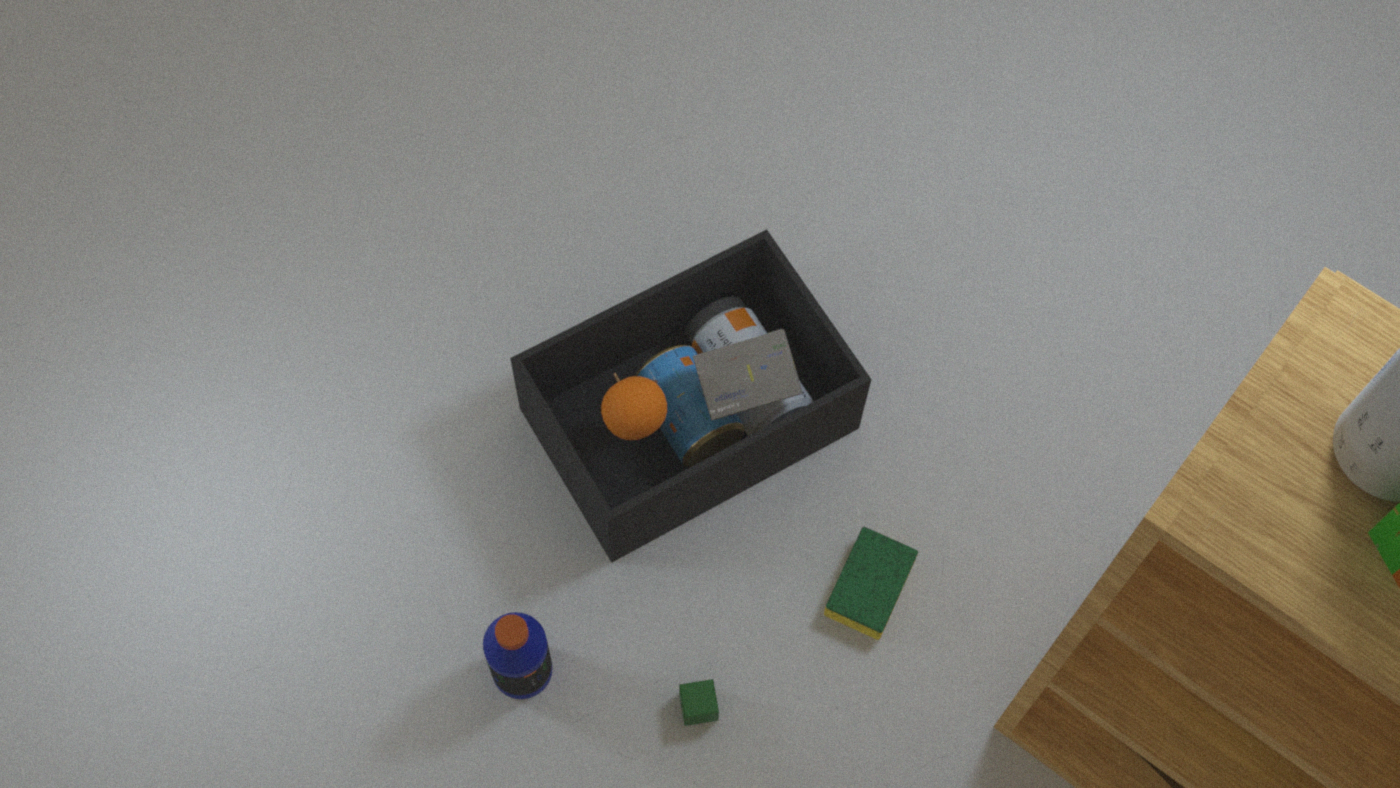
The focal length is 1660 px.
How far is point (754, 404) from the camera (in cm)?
163.9
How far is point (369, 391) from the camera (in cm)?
176.5
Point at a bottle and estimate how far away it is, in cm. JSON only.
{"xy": [518, 655], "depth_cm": 153.3}
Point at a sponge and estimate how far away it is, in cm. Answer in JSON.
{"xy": [870, 583], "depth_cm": 165.2}
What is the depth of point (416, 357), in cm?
178.3
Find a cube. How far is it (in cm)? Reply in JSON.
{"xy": [698, 702], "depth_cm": 159.3}
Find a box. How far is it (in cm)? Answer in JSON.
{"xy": [747, 374], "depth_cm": 164.0}
